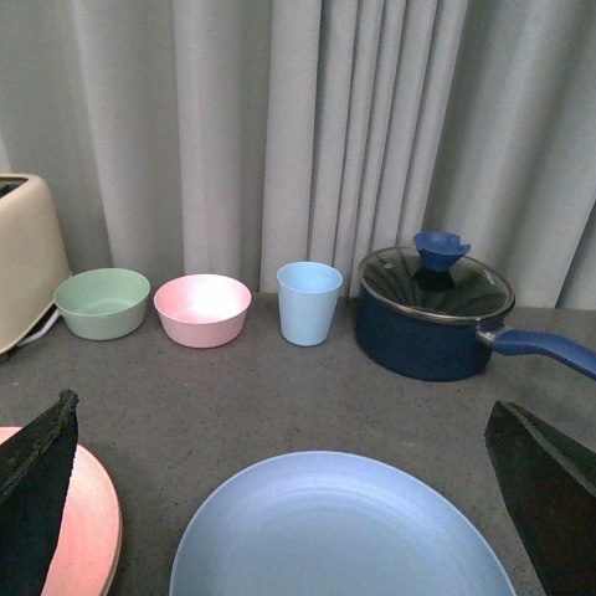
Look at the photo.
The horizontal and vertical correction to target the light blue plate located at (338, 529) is 3 inches right and 11 inches down.
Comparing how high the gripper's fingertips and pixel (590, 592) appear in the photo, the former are higher.
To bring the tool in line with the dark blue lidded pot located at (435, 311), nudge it right.
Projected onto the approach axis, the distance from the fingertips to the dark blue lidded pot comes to 14 inches.
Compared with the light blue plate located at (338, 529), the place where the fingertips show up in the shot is higher.
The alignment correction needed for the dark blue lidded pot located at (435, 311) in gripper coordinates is 8 inches right and 7 inches down.
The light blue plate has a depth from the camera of 15 inches.
